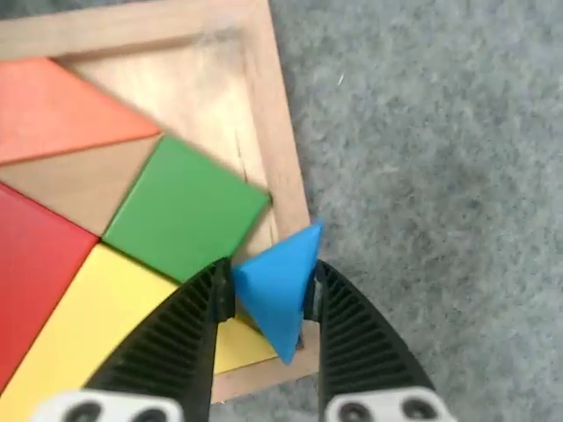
If you trim the photo inward from its left edge, which gets cut off first, the light blue triangle or the green square?
the green square
Tap the light blue triangle on its right side, camera view. Does the light blue triangle end up closer or farther, relative to the green square?
closer
If you slide a card upward over the picture from the bottom, which of the light blue triangle or the green square disappears later?
the green square
If the picture were flipped upside down, would the light blue triangle be below the green square?
no
